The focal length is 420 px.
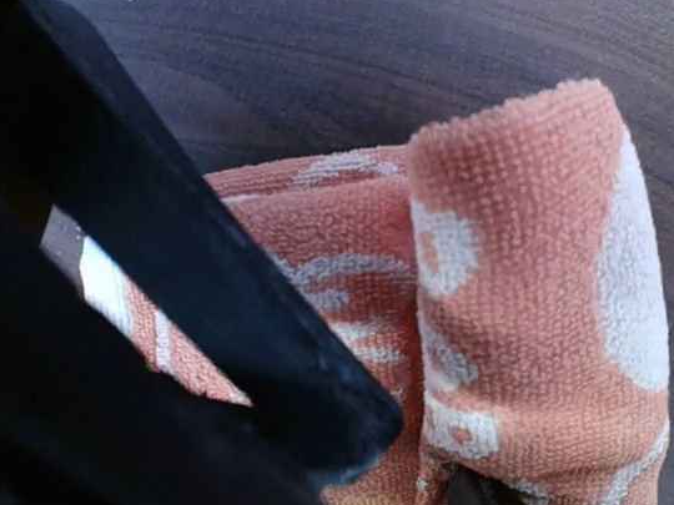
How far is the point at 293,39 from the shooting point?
0.12 m

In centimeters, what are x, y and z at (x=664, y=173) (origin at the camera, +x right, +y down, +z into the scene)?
(9.2, -2.2, 9.3)

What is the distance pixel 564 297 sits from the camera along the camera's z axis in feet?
0.19

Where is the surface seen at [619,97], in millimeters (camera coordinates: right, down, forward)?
(81, -44, 97)

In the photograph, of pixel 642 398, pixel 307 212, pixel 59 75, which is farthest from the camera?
pixel 307 212

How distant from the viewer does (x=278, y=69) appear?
122 mm

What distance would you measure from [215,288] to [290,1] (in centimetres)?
11.9

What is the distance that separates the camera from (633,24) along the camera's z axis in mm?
96

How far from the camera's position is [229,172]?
4.20 inches

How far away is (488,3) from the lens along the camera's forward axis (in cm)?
10.8

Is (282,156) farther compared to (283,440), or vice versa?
(282,156)

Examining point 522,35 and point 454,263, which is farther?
point 522,35

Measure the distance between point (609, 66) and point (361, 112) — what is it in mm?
76

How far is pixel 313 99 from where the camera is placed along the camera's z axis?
118 mm

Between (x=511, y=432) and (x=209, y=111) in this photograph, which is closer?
(x=511, y=432)

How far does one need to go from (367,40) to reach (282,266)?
7.6cm

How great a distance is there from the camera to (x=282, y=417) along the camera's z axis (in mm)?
48

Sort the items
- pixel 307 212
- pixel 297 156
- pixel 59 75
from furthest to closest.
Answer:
1. pixel 297 156
2. pixel 307 212
3. pixel 59 75

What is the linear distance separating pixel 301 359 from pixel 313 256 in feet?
0.13

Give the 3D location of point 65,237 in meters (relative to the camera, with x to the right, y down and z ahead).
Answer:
(-0.103, -0.006, 0.138)

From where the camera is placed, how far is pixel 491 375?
0.203 ft

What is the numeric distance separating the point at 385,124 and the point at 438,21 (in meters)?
0.04

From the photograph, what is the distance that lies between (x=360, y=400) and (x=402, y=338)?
3.2 cm
